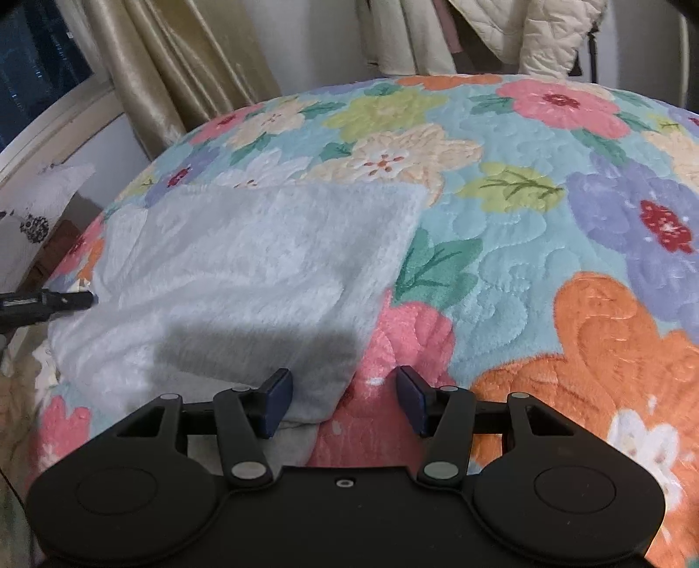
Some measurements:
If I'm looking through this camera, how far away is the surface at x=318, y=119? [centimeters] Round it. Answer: I'd estimate 37 cm.
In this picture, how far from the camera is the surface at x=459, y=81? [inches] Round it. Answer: 13 in from the camera.
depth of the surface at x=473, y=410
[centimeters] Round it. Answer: Looks like 8 cm.
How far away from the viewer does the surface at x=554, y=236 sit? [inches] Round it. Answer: The surface at x=554, y=236 sits about 6 in away.
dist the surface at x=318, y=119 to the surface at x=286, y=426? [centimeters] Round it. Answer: Looks like 38 cm.
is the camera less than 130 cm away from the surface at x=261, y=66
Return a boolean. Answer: True
